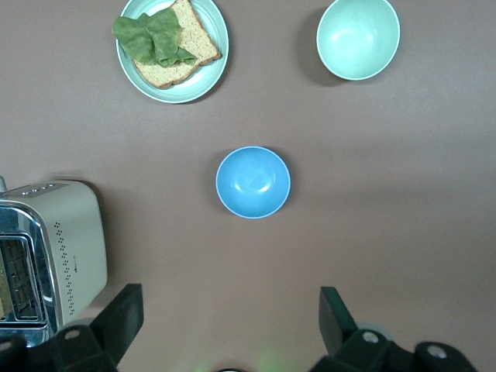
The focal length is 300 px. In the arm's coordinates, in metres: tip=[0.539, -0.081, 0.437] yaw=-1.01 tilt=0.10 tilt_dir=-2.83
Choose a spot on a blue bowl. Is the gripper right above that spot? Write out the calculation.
Blue bowl: at (252, 180)
Where the gripper would land: (250, 179)
Error right in the picture ≈ 0.003 m
Error up in the picture ≈ -0.001 m
Picture right, in the arm's axes = (cos(yaw), sin(yaw)) = (cos(-1.01), sin(-1.01)) = (0.532, -0.847)
Picture up, in the arm's axes = (-sin(yaw), cos(yaw)) = (0.847, 0.532)
Move = error right × picture right + error up × picture up = 0.003 × (0.532, -0.847) + (-0.001) × (0.847, 0.532) = (0.001, -0.003) m
New position = tip + move = (0.539, -0.081) + (0.001, -0.003) = (0.540, -0.084) m
Length of the move = √(0.001² + (-0.003)²) = 0.003 m
Lined up (within 0.02 m)? 0.003 < 0.02, so yes
